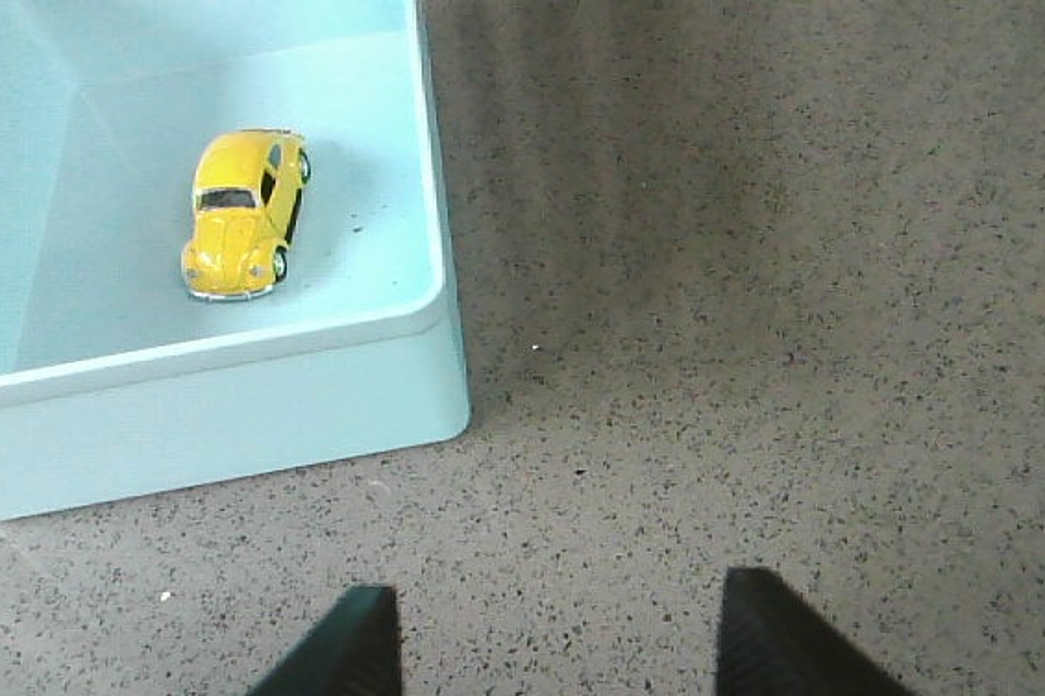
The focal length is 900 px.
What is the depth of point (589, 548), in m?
0.372
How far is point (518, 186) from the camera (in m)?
0.487
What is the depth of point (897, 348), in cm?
40.9
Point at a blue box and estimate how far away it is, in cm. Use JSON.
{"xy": [132, 387], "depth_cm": 32.6}
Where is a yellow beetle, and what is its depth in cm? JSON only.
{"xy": [252, 171], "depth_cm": 44.8}
